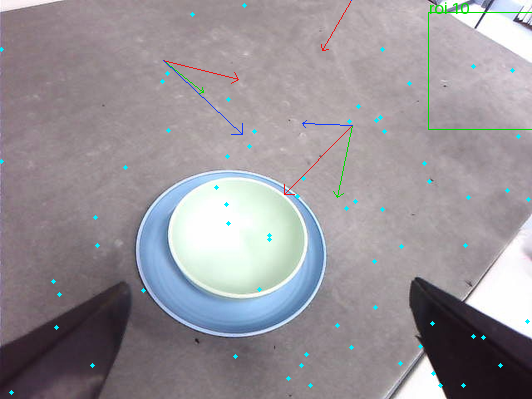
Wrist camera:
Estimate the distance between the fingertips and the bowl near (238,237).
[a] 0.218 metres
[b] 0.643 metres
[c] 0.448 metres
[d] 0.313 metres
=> [d]
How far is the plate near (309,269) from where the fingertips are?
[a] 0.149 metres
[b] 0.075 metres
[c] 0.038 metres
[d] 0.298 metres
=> [d]
